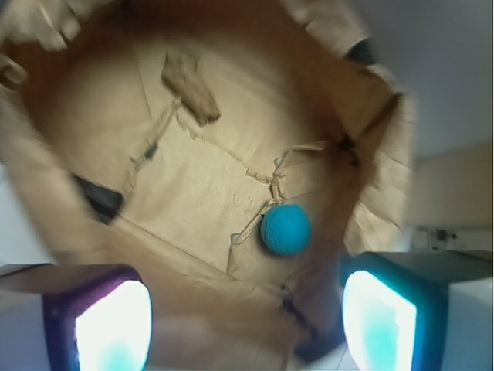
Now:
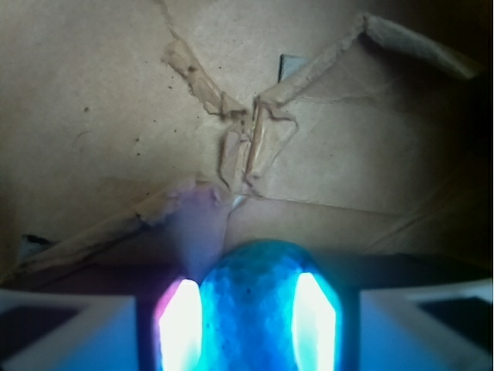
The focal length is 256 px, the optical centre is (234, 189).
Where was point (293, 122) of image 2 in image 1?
[285, 176]
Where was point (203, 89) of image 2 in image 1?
[259, 177]
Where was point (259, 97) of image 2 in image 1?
[273, 173]
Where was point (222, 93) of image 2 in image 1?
[265, 176]
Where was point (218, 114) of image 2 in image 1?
[266, 182]
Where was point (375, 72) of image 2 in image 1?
[301, 152]
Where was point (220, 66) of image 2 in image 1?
[261, 170]
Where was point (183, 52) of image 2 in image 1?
[251, 170]
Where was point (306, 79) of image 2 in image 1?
[284, 164]
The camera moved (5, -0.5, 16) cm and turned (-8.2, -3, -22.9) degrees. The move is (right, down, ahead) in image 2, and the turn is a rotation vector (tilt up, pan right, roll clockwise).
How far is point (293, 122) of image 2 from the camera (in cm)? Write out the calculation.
Match in image 1: (285, 176)
Lens distortion: small
Without the rotation = (285, 176) rotated by (8.2, 3, 22.9) degrees = (308, 164)
Parallax in y = 164 − 122 = 42 px
Pixels from centre = 164 − 189 = -25 px
Depth = (focal length × move down − pixels from centre × move ahead) / parallax = (256 × (-0.5) − (-25) × 16) / 42 = (-128 − (-400)) / 42 = 272 / 42 = 6.5 cm
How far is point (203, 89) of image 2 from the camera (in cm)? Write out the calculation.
Match in image 1: (259, 177)
Lens distortion: small
Without the rotation = (259, 177) rotated by (8.2, 3, 22.9) degrees = (283, 154)
Parallax in x = 283 − 203 = 80 px
Pixels from centre = 283 − 234 = 49 px
Depth = (focal length × move right − pixels from centre × move ahead) / parallax = (256 × 5 − 49 × 16) / 80 = (1280 − 784) / 80 = 496 / 80 = 6.2 cm
